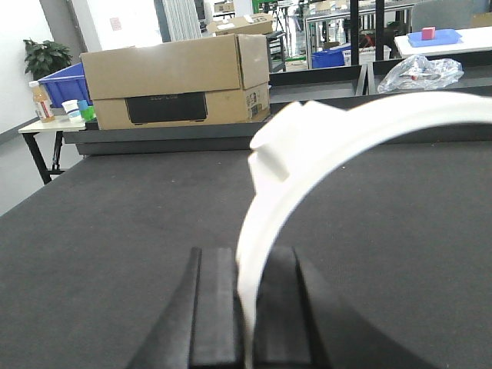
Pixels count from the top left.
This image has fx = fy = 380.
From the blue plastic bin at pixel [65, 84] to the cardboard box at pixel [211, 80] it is 1.10m.
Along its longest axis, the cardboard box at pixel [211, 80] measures 0.52m.
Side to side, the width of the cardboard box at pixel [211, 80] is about 0.22m.
